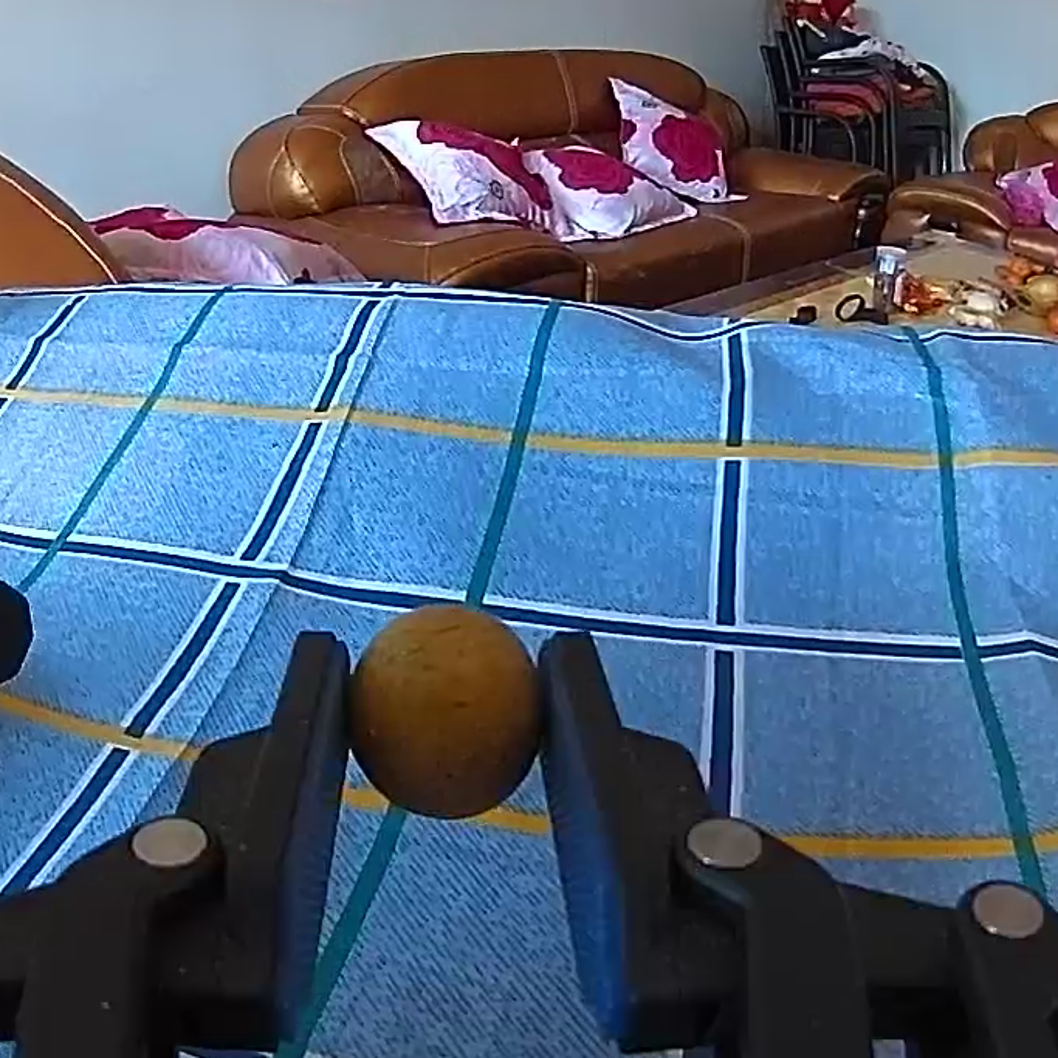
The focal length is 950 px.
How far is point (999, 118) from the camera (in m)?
3.28
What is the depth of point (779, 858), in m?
0.07
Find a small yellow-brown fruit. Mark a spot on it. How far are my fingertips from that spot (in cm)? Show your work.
Where the fingertips would meet: pixel (441, 676), depth ~ 12.9 cm
Small yellow-brown fruit: pixel (443, 707), depth ~ 10.8 cm
Ahead = object depth - fingertip depth = 10.8 - 12.9 = -2.1 cm
Right of the fingertips ~ 0.0 cm
Down from the fingertips ~ -0.2 cm
Distance = sqrt(ahead**2 + right**2 + down**2) = sqrt((-2.1)**2 + 0.0**2 + (-0.2)**2) = 2.1 cm
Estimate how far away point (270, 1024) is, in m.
0.06
